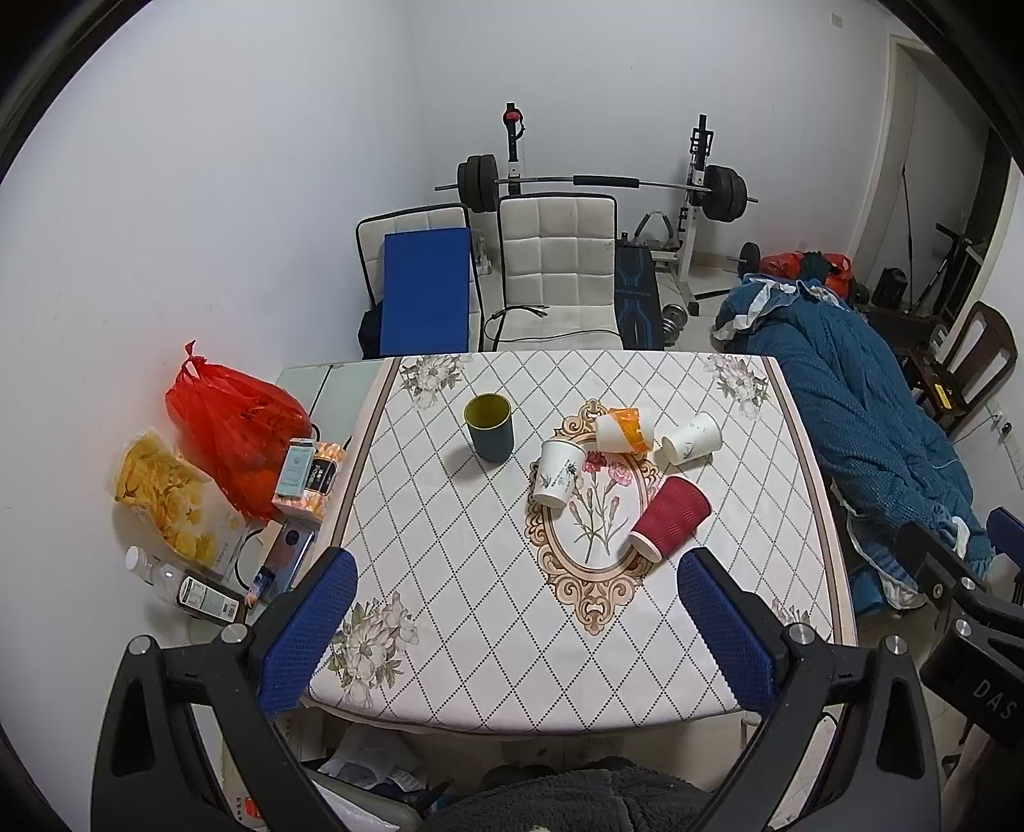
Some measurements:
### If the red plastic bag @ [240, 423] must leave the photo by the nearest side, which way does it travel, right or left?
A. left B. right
A.

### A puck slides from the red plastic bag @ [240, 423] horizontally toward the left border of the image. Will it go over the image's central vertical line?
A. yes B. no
B.

